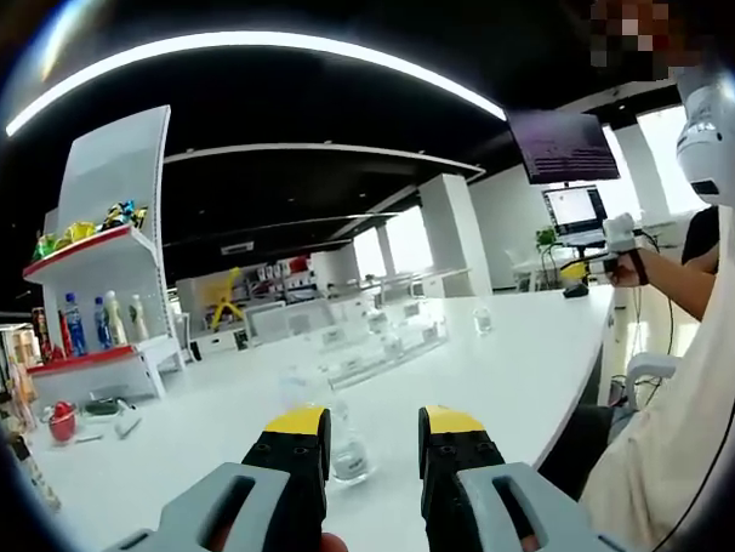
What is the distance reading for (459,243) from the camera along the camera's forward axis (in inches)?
178.17

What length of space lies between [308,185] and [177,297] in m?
4.11

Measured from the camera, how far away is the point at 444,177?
455.1 centimetres

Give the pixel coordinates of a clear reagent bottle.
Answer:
[345, 447]

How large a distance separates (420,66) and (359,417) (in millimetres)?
2433

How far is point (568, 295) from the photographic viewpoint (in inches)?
25.97

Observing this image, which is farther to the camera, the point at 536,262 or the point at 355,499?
the point at 536,262

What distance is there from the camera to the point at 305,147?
9.286ft

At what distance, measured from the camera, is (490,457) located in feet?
0.20

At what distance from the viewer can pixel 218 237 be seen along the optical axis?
467.5cm

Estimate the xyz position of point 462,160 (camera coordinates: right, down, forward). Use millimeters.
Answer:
(1819, -2237, 4366)

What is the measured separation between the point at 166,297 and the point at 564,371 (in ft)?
4.17

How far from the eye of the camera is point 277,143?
2629mm

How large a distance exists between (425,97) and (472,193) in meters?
3.32

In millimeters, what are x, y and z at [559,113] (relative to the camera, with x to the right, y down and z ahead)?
(904, -787, 772)

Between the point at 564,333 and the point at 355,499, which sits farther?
the point at 564,333

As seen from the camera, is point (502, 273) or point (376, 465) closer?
point (376, 465)

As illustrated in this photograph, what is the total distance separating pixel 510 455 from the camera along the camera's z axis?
0.598ft
